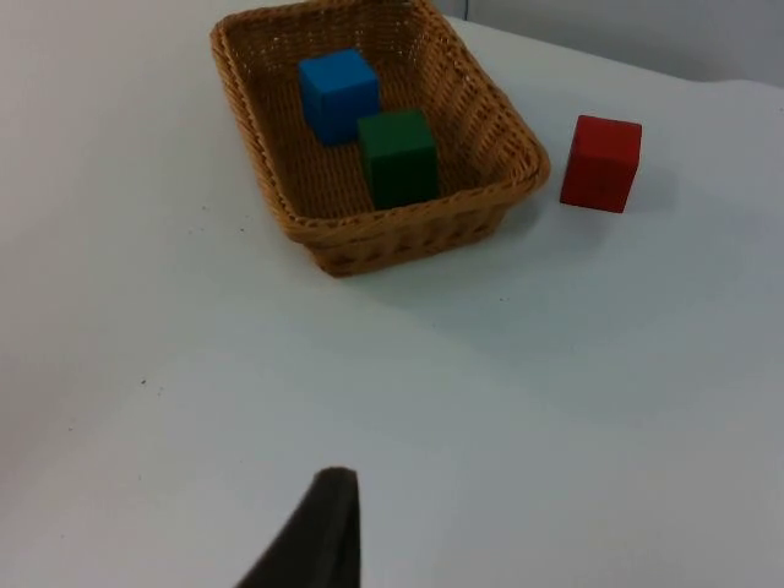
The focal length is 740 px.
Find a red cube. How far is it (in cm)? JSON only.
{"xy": [605, 146], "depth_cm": 55.0}
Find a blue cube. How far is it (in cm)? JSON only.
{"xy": [338, 85], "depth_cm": 57.9}
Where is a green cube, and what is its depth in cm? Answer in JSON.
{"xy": [396, 140], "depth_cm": 53.3}
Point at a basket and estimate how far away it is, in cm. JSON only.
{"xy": [494, 162], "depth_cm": 56.3}
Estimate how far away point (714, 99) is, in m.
0.674
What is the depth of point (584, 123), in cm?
56.8
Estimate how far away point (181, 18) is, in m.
0.762
